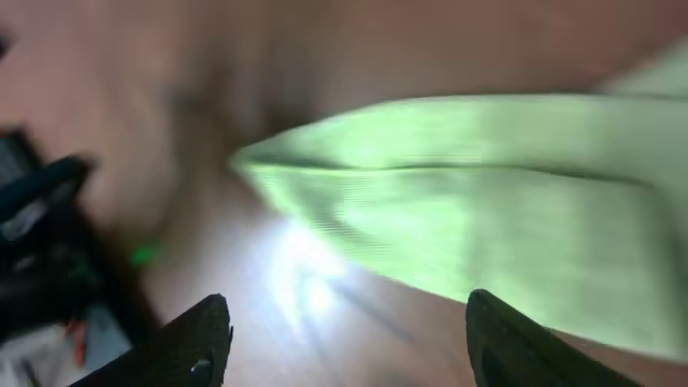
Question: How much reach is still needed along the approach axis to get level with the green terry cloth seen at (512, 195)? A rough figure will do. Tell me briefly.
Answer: Around 12 cm forward.

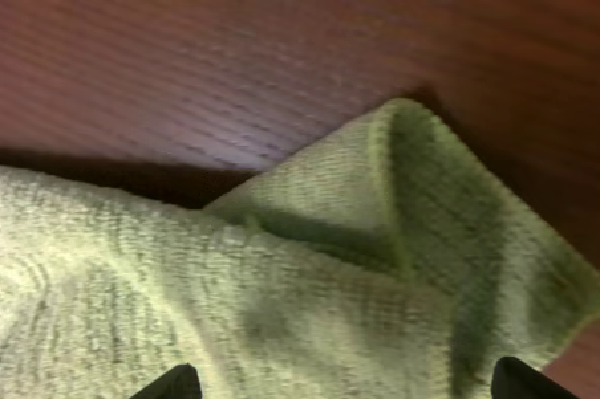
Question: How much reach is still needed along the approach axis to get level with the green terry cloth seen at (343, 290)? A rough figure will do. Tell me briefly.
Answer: Around 2 cm forward.

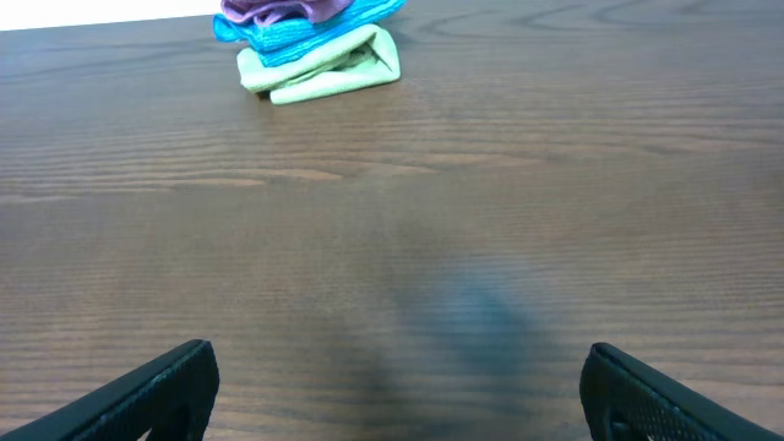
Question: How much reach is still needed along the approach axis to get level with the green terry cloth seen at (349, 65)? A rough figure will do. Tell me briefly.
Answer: Around 35 cm forward.

